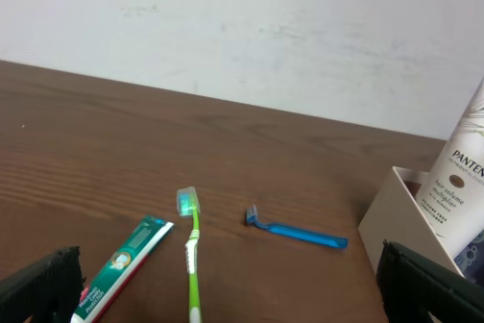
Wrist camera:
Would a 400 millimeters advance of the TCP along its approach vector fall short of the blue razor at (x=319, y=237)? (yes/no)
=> No
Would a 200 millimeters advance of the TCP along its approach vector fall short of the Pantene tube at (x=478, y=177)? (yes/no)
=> No
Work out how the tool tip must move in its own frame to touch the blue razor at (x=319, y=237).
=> Right 102 millimeters; down 158 millimeters; forward 187 millimeters
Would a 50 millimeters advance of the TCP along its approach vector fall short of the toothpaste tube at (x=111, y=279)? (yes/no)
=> Yes
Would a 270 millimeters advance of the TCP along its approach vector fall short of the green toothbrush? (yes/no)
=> No
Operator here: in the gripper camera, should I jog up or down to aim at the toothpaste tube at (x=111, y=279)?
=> Down
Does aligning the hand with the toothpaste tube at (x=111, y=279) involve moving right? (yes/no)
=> No
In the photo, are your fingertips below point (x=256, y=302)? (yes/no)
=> No
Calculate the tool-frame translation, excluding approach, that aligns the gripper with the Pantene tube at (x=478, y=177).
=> Right 187 millimeters; down 45 millimeters
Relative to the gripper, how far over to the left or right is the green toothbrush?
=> Left 38 millimeters
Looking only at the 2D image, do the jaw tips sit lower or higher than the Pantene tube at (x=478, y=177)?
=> Lower
